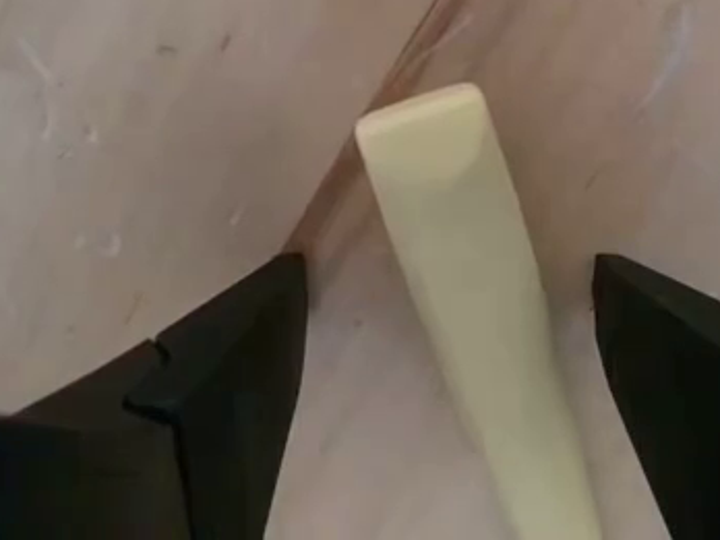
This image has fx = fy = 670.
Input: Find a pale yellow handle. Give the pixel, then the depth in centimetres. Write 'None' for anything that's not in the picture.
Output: (470, 292), 9.9cm
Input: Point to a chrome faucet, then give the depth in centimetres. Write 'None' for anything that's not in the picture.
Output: None
